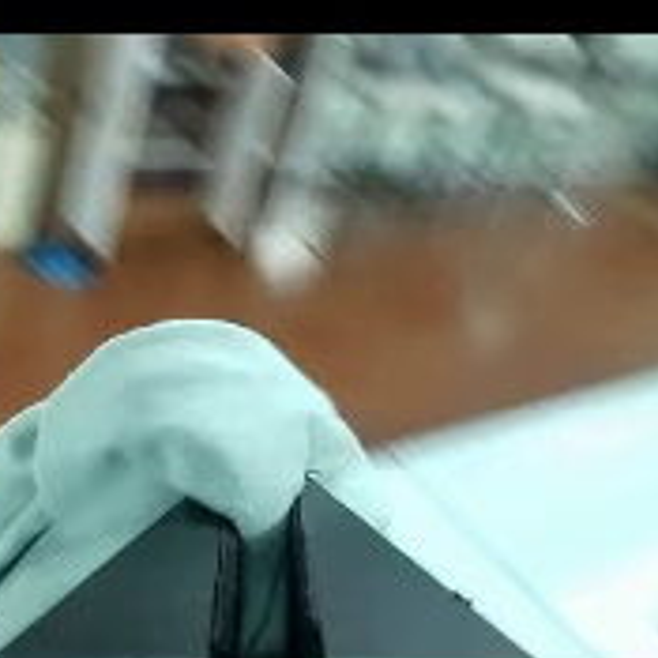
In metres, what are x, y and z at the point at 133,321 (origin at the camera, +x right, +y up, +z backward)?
(-0.270, 0.011, -1.236)

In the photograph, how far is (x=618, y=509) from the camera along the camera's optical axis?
47.01 inches

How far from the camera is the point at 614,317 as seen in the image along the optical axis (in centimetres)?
172.6

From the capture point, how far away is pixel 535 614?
38.60 inches

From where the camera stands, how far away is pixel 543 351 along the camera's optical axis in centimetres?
151.5

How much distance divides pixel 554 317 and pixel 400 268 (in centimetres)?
29.0

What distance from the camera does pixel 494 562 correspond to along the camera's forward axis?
1.03 metres

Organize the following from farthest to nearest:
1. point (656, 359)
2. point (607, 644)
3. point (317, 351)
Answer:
point (656, 359) → point (317, 351) → point (607, 644)

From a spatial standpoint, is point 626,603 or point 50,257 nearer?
point 626,603

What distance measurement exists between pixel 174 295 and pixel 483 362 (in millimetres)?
487

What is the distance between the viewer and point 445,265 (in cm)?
170.2

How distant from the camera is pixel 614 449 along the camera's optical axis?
132.1 centimetres

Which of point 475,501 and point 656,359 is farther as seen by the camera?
point 656,359

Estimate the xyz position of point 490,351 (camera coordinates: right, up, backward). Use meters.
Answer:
(0.258, -0.036, -1.462)

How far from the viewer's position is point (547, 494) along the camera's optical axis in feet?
3.86

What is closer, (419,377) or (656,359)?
(419,377)

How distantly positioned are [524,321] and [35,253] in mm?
825

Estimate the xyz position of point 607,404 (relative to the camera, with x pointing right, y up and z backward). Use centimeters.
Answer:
(43.1, -11.7, -142.7)

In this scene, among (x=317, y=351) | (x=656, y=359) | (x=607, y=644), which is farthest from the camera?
(x=656, y=359)

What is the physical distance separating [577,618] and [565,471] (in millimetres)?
273

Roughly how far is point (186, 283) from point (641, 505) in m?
0.72

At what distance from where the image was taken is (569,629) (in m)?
0.98

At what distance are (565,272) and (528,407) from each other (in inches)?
22.63
